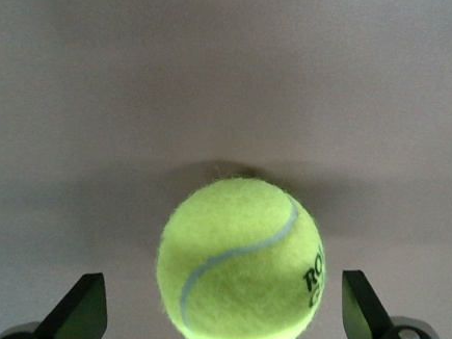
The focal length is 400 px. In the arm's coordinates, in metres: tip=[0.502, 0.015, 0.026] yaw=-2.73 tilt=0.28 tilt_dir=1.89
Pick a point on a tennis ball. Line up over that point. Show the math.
Tennis ball: pixel (240, 265)
Where the gripper would land: (224, 279)
Offset right in the image ≈ 0.008 m
Offset up in the image ≈ 0.024 m
Image right, in the arm's axes = (cos(yaw), sin(yaw)) = (cos(-2.73), sin(-2.73)) = (-0.916, -0.400)
Image up, in the arm's axes = (-sin(yaw), cos(yaw)) = (0.400, -0.916)
Move = offset right × image right + offset up × image up = 0.008 × (-0.916, -0.400) + 0.024 × (0.400, -0.916) = (0.002, -0.025) m
Target = tip + move = (0.502, 0.015) + (0.002, -0.025) = (0.504, -0.010) m
Distance to move = √(0.002² + (-0.025)²) = 0.025 m
Lined up before the move (within 0.02 m)? 0.025 ≥ 0.02, so no
